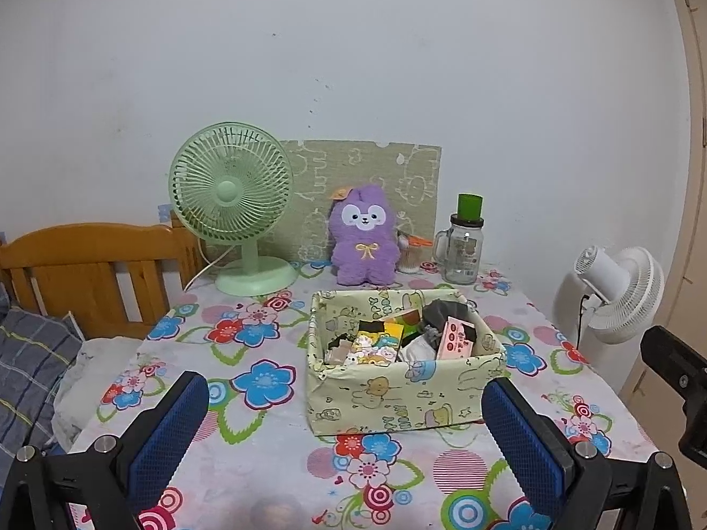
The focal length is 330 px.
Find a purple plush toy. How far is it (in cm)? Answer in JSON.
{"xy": [362, 226], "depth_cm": 66.8}
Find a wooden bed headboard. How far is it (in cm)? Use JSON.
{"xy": [70, 262], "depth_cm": 72.8}
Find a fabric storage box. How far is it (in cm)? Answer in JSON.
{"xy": [362, 398], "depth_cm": 29.8}
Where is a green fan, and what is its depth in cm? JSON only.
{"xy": [231, 173], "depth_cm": 49.1}
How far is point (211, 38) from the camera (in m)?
0.57
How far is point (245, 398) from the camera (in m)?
0.37
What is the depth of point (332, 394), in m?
0.29
